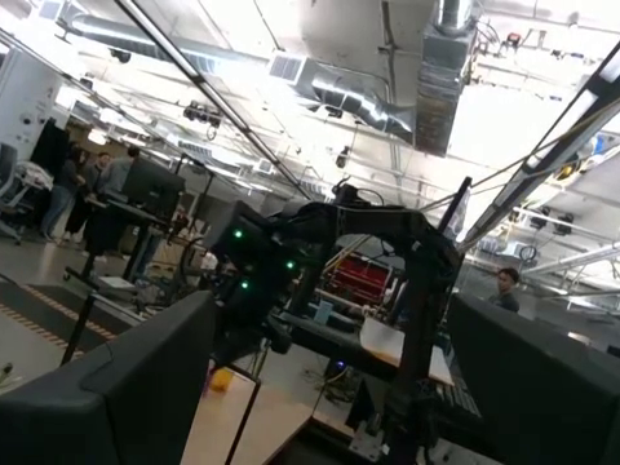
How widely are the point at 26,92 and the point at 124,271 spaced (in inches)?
76.15

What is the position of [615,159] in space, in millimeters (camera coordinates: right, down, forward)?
(2401, -574, 3352)

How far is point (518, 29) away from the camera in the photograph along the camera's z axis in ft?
8.21

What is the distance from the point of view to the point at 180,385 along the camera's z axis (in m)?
0.08

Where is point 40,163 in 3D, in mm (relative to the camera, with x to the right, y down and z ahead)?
(-2704, -694, 4079)

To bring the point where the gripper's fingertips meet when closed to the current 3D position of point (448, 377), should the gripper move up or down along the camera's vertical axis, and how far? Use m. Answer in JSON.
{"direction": "down", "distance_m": 0.223}

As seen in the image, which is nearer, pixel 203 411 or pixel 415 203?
pixel 203 411

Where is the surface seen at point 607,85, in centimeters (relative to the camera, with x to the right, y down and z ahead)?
(132.2, -65.2, 189.5)

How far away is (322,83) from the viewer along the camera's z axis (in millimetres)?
3341

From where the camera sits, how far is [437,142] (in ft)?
11.39

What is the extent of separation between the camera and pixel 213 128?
472.3cm

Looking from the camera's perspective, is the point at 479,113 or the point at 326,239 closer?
the point at 326,239

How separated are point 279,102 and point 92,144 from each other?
2273 millimetres

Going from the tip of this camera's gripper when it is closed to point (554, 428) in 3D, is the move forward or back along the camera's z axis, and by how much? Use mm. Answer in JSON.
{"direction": "back", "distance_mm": 39}

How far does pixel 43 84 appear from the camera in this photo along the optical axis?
154.64 inches

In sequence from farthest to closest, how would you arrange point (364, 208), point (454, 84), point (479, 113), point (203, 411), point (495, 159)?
point (495, 159) → point (479, 113) → point (454, 84) → point (203, 411) → point (364, 208)

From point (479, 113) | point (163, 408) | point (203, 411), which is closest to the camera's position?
point (163, 408)

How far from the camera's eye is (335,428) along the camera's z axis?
3.707 feet

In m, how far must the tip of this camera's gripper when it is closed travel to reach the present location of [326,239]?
0.45

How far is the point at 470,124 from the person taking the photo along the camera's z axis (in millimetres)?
3474

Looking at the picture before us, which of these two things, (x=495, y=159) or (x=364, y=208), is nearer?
(x=364, y=208)

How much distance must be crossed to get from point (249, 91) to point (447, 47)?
6.790ft

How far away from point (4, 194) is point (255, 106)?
2.54 metres

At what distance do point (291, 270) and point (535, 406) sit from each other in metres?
0.50

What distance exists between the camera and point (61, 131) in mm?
4149

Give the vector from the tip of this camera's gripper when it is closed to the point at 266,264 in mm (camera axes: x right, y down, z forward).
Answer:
(-63, 21, 437)

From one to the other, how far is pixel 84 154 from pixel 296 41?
8.359 feet
